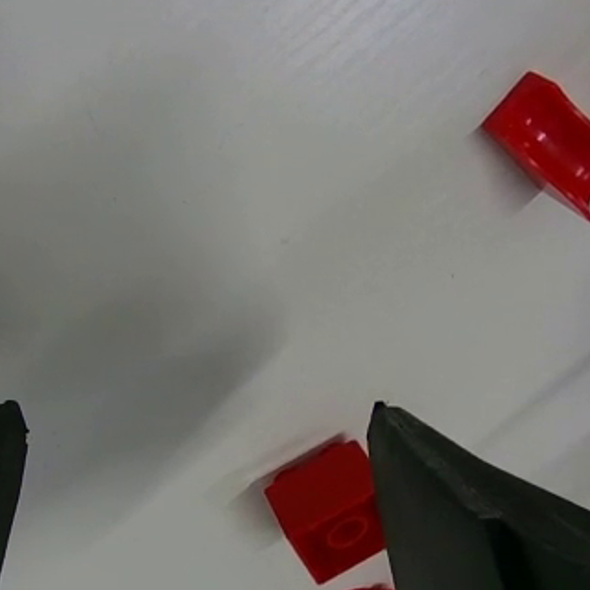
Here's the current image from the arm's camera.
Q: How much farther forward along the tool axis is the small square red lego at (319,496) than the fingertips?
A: 0.014 metres ahead.
